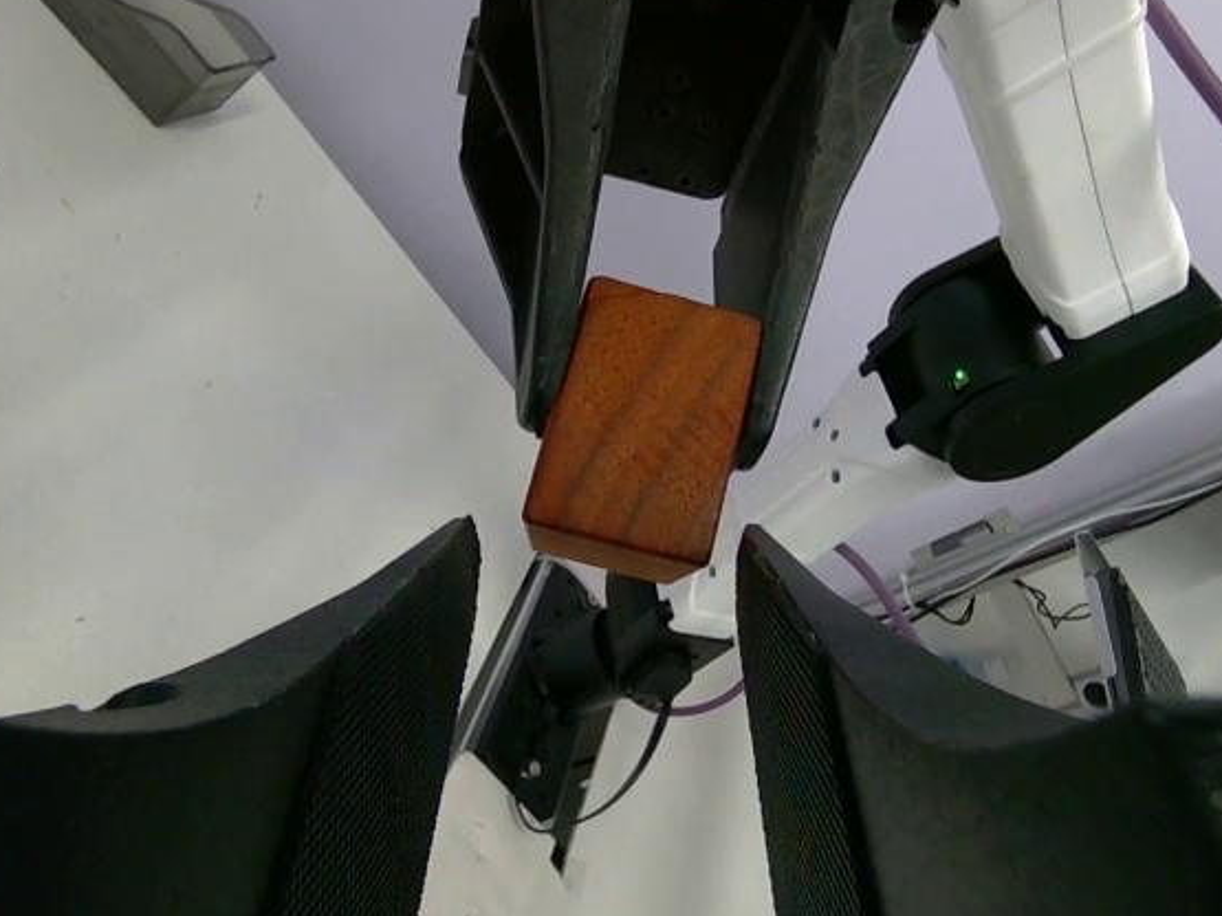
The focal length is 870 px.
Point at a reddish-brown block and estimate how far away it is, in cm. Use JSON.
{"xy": [635, 461], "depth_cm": 13.2}
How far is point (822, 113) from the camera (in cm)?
13.9
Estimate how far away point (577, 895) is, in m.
0.56
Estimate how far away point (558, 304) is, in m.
0.13
